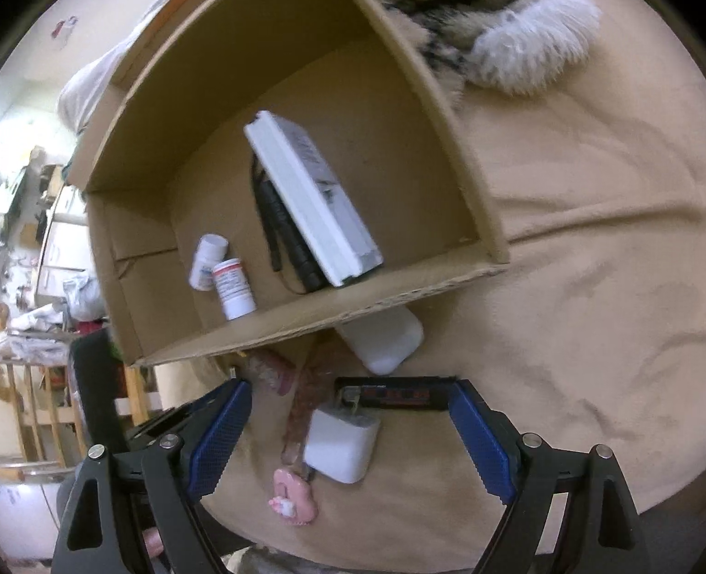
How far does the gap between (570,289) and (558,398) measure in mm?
59

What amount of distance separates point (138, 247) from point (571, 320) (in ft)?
1.157

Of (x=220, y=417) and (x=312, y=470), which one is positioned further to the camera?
(x=312, y=470)

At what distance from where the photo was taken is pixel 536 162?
13.6 cm

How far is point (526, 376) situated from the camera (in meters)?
0.125

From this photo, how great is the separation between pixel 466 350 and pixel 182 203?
0.293 meters

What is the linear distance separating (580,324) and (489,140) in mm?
126

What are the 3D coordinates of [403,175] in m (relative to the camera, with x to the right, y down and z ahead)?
(0.031, -0.069, 0.164)

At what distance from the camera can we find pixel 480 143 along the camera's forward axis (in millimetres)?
155

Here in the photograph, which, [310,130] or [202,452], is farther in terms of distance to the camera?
[310,130]

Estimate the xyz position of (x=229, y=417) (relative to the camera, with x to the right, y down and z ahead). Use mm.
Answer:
(-44, 46, 86)

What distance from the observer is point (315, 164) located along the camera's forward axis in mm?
163

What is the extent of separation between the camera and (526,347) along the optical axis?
5.04 inches

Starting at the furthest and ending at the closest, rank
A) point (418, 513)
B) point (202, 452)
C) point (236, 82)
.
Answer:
point (236, 82) > point (418, 513) > point (202, 452)

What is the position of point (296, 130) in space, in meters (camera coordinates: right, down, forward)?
(-0.037, -0.105, 0.166)

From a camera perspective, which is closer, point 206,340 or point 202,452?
point 202,452

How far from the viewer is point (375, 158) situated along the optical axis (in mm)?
169

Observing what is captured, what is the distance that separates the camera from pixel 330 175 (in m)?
0.174

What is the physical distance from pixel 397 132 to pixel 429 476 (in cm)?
21.4

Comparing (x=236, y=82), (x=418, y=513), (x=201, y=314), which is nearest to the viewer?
(x=418, y=513)

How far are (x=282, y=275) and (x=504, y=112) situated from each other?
0.678 ft

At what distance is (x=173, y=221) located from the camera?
10.33 inches

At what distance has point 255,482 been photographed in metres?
0.203
